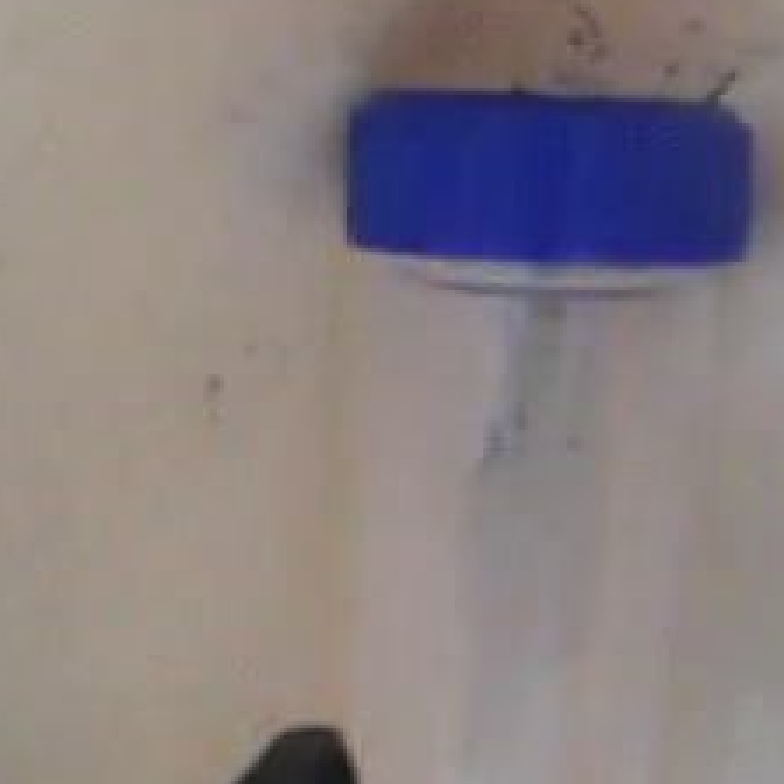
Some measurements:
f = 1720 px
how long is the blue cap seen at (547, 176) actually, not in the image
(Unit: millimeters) 33 millimeters.
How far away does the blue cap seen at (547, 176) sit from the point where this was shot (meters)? 0.131 meters.
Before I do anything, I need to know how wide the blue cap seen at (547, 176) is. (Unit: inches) 0.5 inches.
